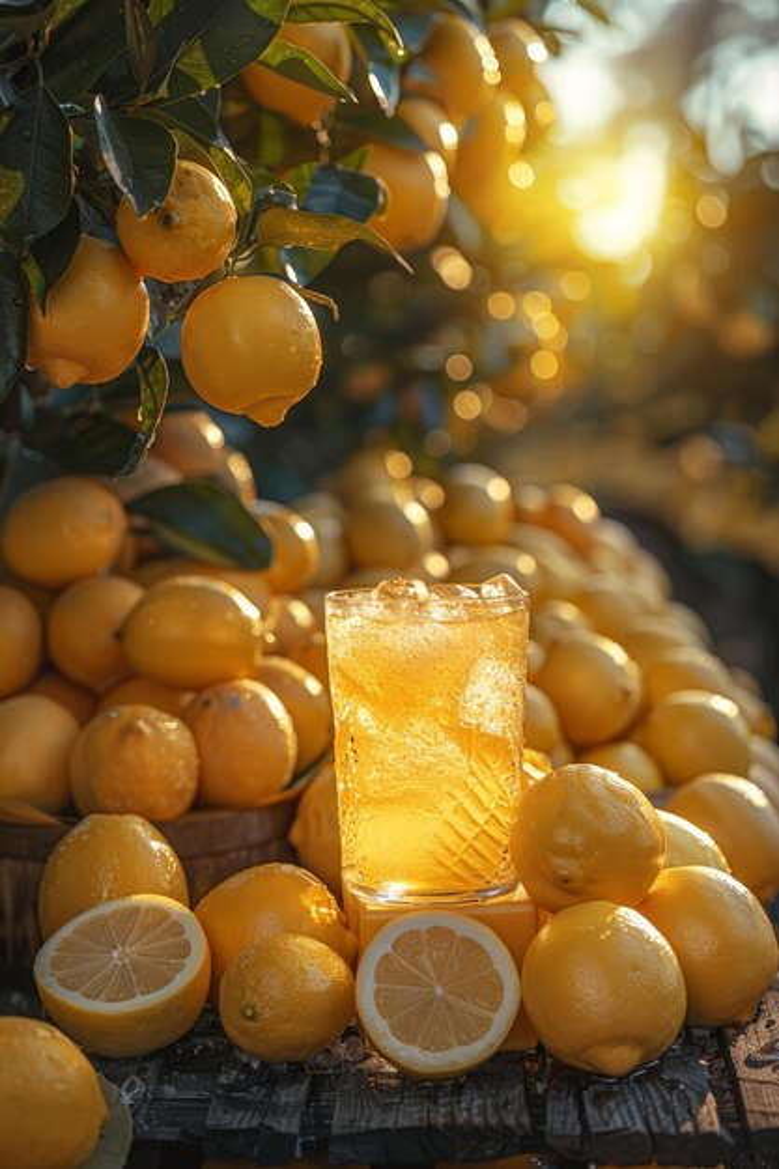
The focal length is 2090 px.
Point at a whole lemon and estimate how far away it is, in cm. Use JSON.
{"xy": [602, 988], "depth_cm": 79.5}
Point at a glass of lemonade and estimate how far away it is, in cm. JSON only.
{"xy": [426, 736], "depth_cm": 88.6}
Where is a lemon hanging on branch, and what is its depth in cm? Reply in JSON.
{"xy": [88, 318], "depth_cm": 80.0}
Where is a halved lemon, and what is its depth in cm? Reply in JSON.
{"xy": [126, 975], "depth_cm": 84.0}
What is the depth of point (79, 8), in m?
0.801
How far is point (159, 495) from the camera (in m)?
1.100
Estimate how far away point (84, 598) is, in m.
1.043
